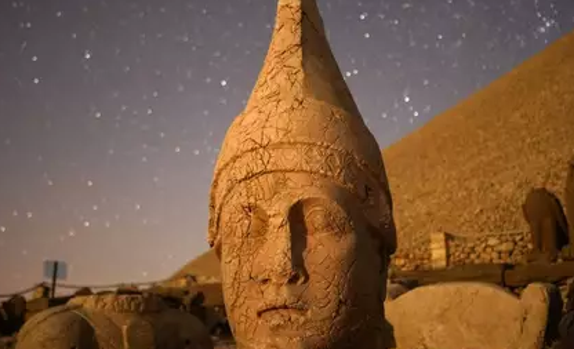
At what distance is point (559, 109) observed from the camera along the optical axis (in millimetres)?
56817

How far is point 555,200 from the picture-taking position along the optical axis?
14.5m

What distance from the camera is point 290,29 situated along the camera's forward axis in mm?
5441

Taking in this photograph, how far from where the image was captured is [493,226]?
1665 inches

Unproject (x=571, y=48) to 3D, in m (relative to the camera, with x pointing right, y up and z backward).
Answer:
(26.12, 11.52, -67.05)

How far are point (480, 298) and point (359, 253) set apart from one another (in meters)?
4.62

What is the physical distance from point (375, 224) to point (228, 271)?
1.07 m

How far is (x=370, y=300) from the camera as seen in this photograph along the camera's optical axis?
16.2 ft

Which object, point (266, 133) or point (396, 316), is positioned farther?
point (396, 316)

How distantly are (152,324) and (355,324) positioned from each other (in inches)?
189

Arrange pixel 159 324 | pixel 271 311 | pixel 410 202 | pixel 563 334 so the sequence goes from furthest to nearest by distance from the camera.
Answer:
pixel 410 202 → pixel 159 324 → pixel 563 334 → pixel 271 311

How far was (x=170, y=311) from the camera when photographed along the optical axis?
9426mm

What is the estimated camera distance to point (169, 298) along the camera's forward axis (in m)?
15.2

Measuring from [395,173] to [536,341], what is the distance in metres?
54.3

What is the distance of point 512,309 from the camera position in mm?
8829

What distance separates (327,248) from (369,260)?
0.36 meters

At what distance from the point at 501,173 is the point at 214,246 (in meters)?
48.7

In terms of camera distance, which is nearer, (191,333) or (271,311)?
(271,311)

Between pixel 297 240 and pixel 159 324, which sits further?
pixel 159 324

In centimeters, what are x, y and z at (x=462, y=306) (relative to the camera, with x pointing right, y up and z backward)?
(217, -163, -909)

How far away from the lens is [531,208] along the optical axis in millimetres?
14403

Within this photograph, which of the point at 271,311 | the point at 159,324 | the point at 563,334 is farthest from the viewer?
the point at 159,324

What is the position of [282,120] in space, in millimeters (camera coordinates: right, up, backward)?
(-33, 370, -5027)
